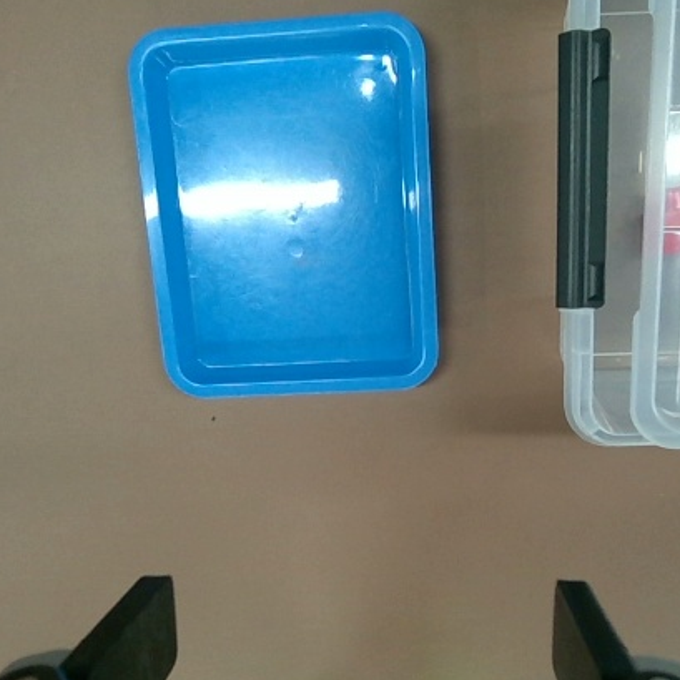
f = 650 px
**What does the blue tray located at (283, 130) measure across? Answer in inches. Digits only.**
10.4

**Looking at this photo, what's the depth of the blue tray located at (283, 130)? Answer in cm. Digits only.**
59.6

